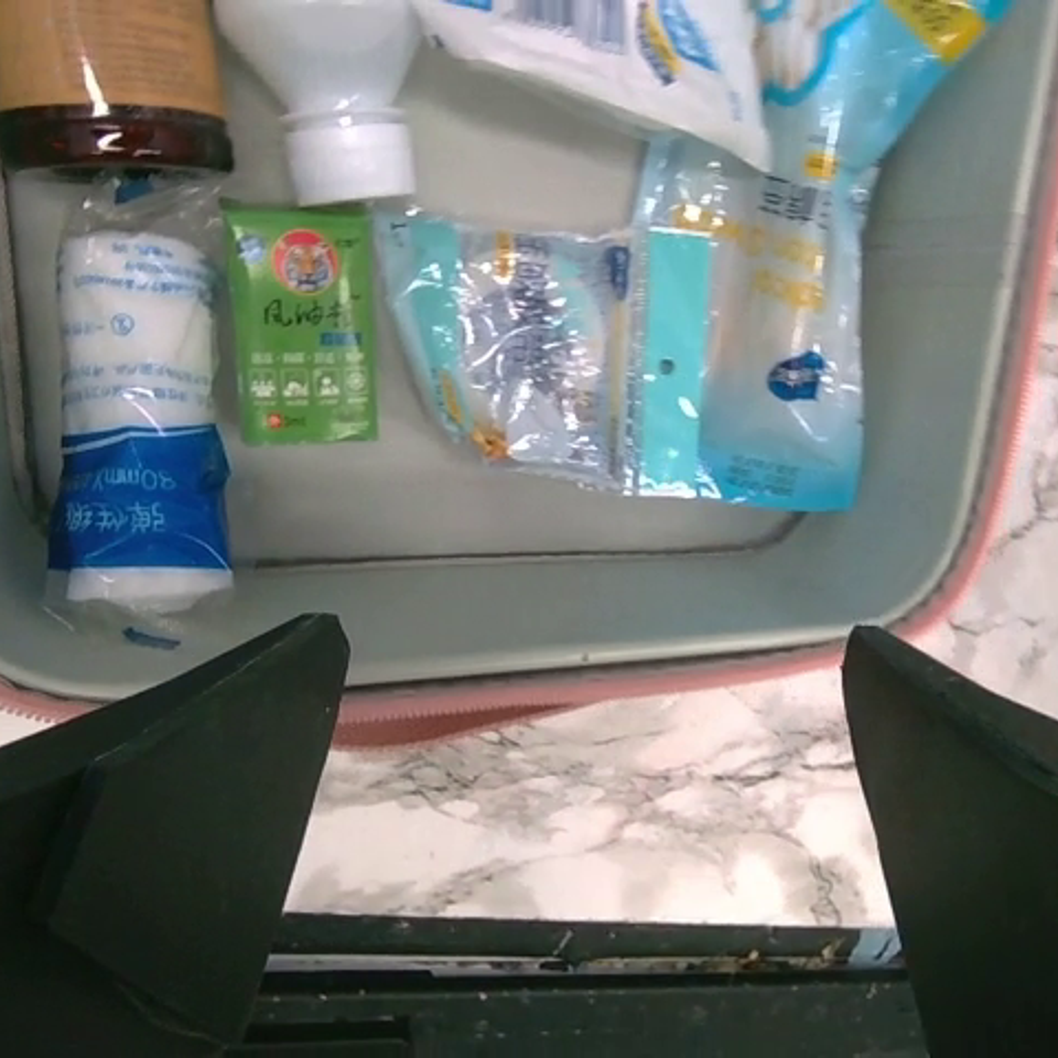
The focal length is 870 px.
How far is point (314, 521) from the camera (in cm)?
24.7
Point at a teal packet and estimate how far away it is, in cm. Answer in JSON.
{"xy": [554, 347], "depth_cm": 24.1}
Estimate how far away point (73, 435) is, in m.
0.187
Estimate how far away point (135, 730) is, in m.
0.094
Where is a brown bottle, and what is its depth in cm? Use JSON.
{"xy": [98, 82], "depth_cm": 16.6}
